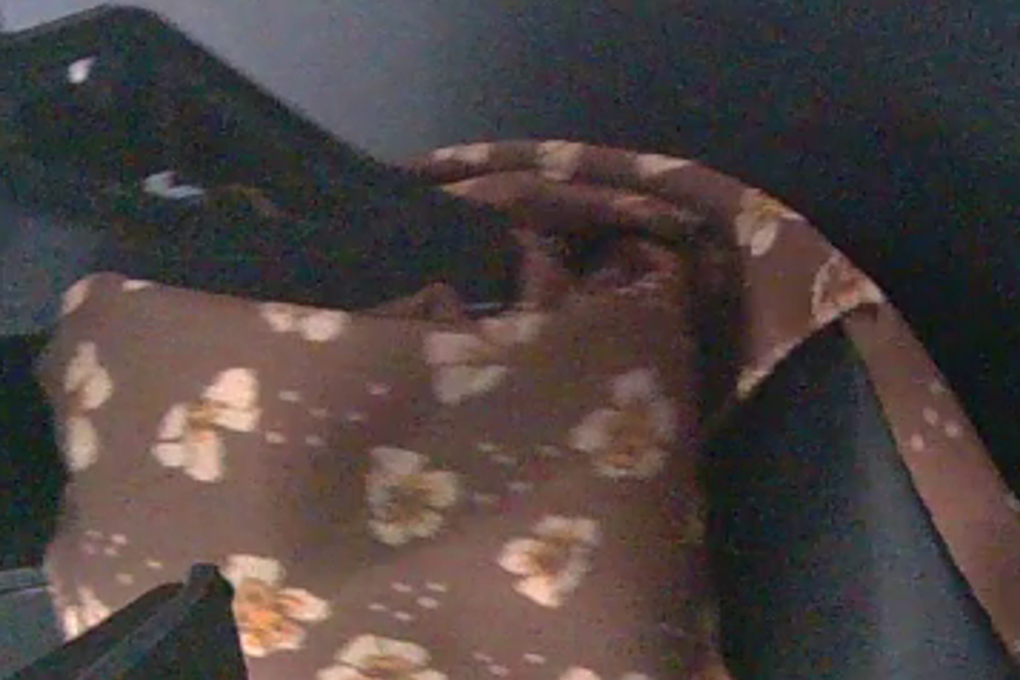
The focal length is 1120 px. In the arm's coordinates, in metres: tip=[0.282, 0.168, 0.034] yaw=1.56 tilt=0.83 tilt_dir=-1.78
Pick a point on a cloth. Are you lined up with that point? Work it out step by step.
Cloth: at (450, 504)
Going straight down, the gripper lands at: (845, 535)
Offset right in the image ≈ -0.026 m
Offset up in the image ≈ 0.004 m
Image right, in the arm's axes = (cos(yaw), sin(yaw)) = (cos(1.56), sin(1.56)) = (0.011, 1.000)
Image up, in the arm's axes = (-sin(yaw), cos(yaw)) = (-1.000, 0.011)
Move = offset right × image right + offset up × image up = -0.026 × (0.011, 1.000) + 0.004 × (-1.000, 0.011) = (-0.004, -0.026) m
Goal = tip + move = (0.282, 0.168) + (-0.004, -0.026) = (0.278, 0.142) m
Length of the move = √((-0.004)² + (-0.026)²) = 0.026 m
Lined up (within 0.02 m)? 0.026 ≥ 0.02, so no
